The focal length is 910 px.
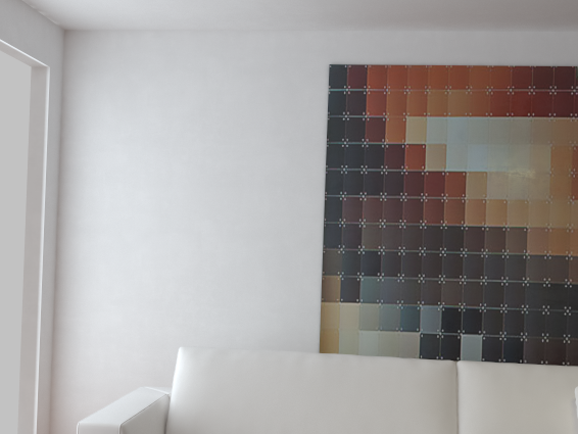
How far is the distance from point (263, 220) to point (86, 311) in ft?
3.71

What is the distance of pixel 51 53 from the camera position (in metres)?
4.91

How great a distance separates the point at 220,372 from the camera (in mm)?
4168

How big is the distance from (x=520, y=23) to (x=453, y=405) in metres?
1.99

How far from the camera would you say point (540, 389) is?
403 centimetres

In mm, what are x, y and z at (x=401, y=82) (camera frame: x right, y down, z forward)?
(602, -721, 4899)

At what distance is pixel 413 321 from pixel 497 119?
1.15 metres

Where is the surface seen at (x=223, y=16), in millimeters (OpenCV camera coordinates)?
(-343, -1038, 4719)

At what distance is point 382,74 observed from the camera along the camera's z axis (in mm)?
4911

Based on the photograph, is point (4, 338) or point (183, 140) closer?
point (183, 140)

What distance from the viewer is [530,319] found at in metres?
4.79

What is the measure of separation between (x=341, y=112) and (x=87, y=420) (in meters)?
2.21

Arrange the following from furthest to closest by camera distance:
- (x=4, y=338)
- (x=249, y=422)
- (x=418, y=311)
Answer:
(x=4, y=338)
(x=418, y=311)
(x=249, y=422)

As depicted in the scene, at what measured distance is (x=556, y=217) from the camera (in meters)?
4.79

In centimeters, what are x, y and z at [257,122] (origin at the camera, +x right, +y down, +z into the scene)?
(-17, -52, 498)

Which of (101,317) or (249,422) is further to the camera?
(101,317)

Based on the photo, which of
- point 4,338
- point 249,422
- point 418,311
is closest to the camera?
point 249,422

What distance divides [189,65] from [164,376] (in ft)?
5.67

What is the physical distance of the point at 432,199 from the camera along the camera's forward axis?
4.86 metres

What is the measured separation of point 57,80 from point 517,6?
2.47 meters

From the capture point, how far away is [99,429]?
3536mm

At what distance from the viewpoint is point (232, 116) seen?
4995 mm

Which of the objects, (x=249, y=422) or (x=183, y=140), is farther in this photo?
(x=183, y=140)
